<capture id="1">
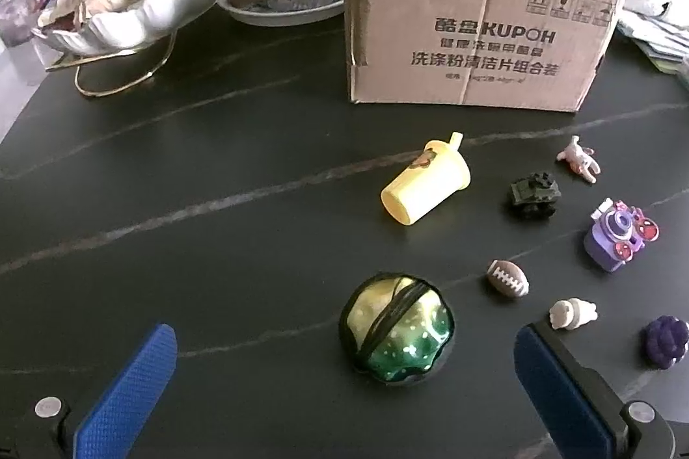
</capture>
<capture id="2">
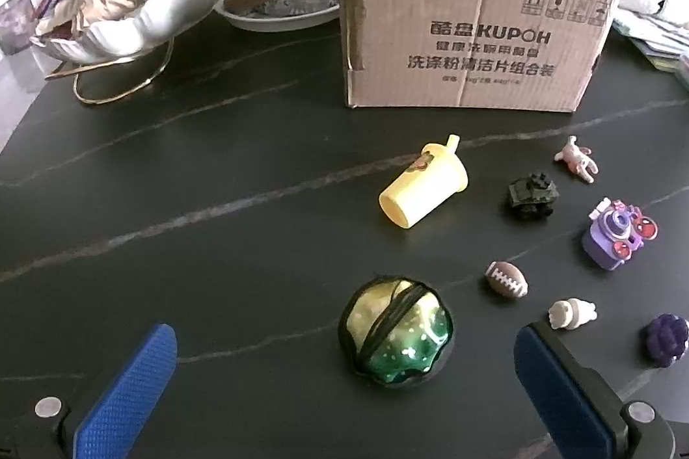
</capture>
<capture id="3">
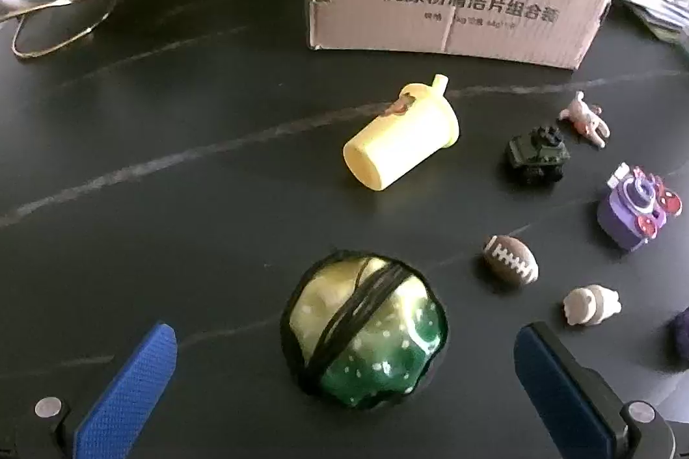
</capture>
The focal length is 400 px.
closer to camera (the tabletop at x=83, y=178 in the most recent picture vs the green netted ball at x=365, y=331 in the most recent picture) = green netted ball
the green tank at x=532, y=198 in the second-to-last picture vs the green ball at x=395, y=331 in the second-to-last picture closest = green ball
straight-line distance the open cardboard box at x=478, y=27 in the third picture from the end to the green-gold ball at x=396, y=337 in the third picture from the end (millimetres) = 239
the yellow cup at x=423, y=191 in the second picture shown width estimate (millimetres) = 35
